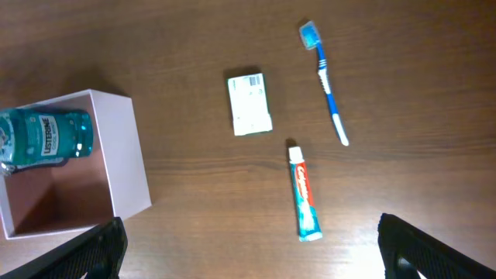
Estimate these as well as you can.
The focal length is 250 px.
### Which side of the bottle @ (x=45, y=138) is the midpoint between the bottle @ (x=45, y=138) and the blue toothbrush @ (x=308, y=33), left or right?
right

### Scanning the picture left to right like English text, which would you reach first, the bottle @ (x=45, y=138) or the blue toothbrush @ (x=308, y=33)?
the bottle

